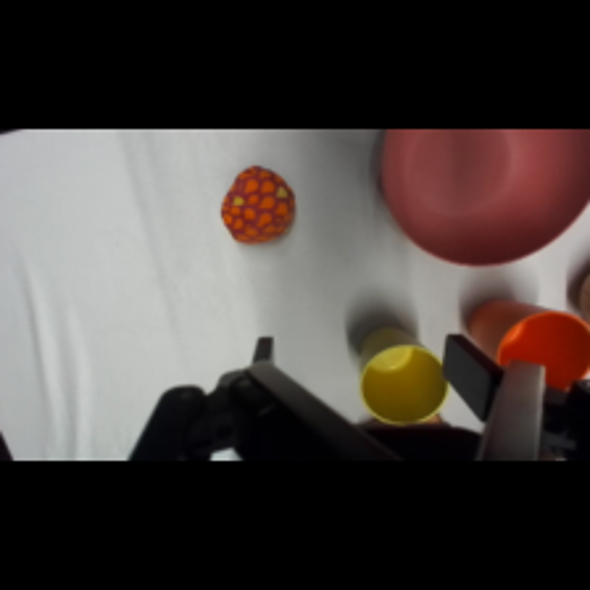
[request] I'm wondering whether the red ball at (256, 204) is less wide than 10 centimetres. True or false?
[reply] true
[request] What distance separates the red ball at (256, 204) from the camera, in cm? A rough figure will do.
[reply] It's roughly 29 centimetres from the lens.
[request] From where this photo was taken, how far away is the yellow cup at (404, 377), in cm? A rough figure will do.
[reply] I'd estimate 34 centimetres.
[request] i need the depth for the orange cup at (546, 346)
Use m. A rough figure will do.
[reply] It's roughly 0.31 metres from the lens.
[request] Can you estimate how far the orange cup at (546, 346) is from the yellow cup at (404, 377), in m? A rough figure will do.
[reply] Around 0.14 metres, point to point.
